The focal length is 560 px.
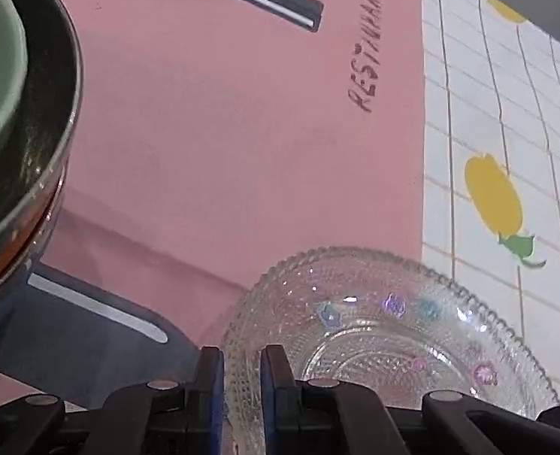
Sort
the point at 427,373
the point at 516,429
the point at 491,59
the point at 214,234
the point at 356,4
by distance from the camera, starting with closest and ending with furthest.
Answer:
the point at 516,429, the point at 427,373, the point at 214,234, the point at 356,4, the point at 491,59

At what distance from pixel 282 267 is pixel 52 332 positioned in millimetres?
82

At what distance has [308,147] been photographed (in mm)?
281

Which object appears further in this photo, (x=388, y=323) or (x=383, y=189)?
(x=383, y=189)

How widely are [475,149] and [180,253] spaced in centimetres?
22.0

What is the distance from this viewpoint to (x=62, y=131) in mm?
113

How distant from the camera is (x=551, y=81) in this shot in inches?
18.86

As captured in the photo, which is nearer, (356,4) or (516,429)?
(516,429)

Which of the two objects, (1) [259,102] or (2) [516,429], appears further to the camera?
(1) [259,102]

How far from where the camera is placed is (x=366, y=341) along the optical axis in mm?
197

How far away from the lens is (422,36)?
403 mm

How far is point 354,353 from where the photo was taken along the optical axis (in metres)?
0.192

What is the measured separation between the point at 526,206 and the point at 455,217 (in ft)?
0.248

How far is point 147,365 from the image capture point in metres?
0.187

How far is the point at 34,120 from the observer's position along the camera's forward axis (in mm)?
112

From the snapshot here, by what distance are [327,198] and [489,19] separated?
1.125 feet

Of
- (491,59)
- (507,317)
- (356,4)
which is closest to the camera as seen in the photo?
(507,317)

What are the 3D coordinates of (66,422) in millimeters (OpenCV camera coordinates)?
(-37, 34, 89)

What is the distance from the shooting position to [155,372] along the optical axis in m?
0.186

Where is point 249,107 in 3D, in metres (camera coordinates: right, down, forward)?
(-0.015, -0.060, 0.279)

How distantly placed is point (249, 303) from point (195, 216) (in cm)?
6.3

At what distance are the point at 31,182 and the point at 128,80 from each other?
0.164 metres

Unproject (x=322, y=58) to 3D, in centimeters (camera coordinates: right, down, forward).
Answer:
(2.7, -10.2, 32.9)
